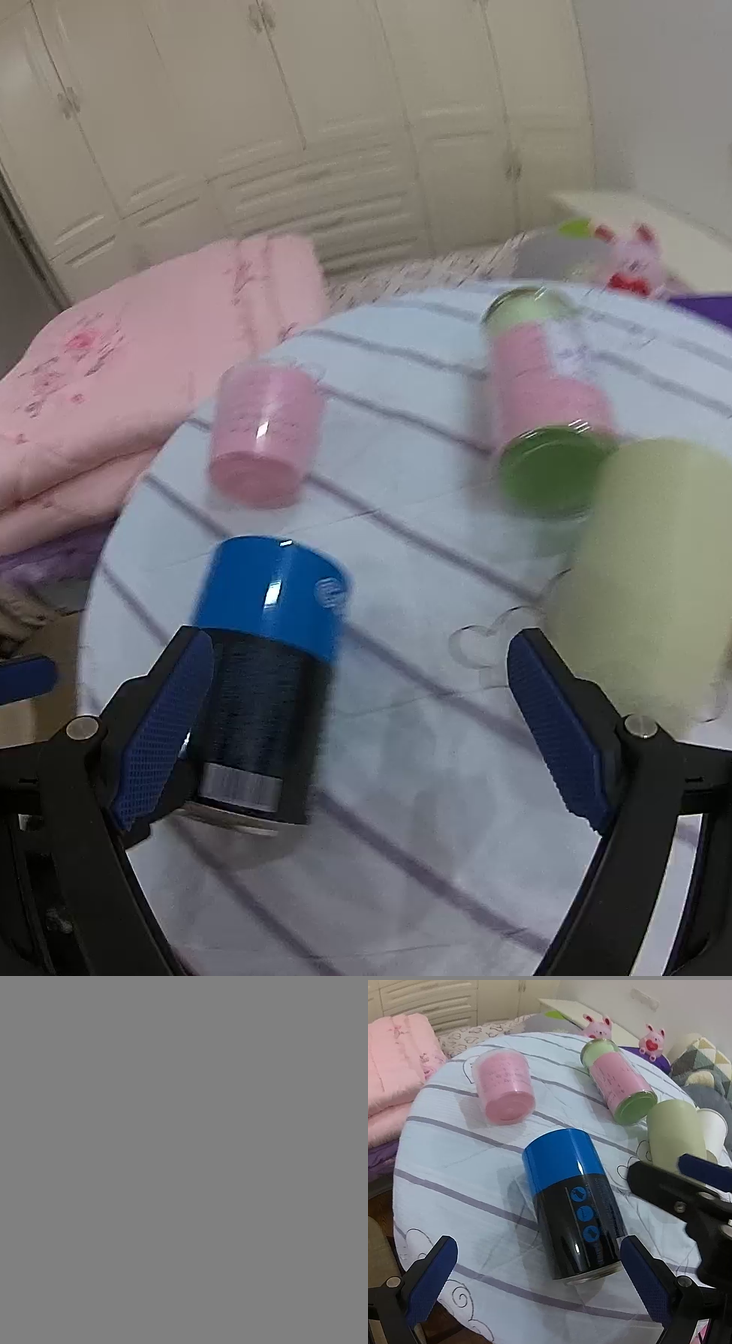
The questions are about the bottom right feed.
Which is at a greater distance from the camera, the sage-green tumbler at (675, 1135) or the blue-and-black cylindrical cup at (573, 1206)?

sage-green tumbler

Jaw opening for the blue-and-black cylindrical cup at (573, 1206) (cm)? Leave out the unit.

5.7

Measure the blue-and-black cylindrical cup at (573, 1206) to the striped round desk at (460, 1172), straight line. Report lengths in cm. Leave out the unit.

11.6

